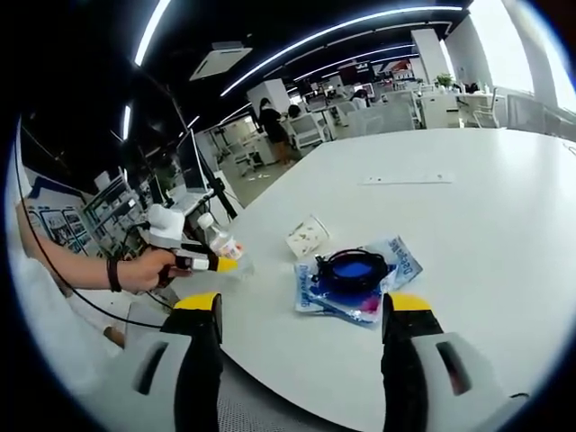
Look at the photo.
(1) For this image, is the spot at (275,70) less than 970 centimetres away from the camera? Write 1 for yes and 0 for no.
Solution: 1
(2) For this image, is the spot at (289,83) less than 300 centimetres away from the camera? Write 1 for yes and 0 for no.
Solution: 0
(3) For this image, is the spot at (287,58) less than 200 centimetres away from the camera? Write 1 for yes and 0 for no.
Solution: 0
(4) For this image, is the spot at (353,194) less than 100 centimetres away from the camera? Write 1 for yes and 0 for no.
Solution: 1
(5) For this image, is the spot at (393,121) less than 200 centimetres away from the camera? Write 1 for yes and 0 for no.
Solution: 1
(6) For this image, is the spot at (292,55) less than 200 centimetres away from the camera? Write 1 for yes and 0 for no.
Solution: 0
